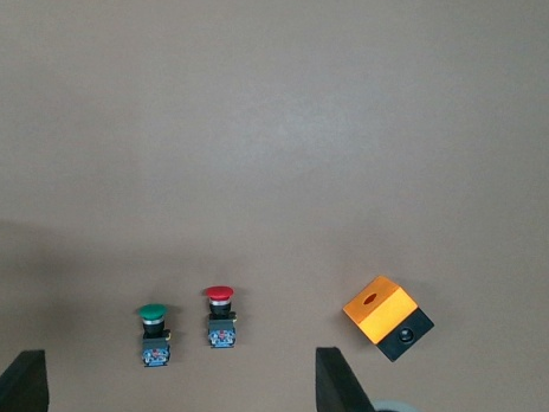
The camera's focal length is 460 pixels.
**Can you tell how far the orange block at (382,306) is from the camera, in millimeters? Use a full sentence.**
The distance between the lens and the orange block at (382,306) is 560 mm.

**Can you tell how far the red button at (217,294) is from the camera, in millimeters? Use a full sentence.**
The distance between the lens and the red button at (217,294) is 612 mm.

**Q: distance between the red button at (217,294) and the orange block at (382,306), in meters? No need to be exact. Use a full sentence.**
The segment joining the red button at (217,294) and the orange block at (382,306) has a length of 0.21 m.

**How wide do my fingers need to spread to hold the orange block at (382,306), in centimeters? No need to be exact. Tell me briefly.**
The orange block at (382,306) measures 7 cm across.

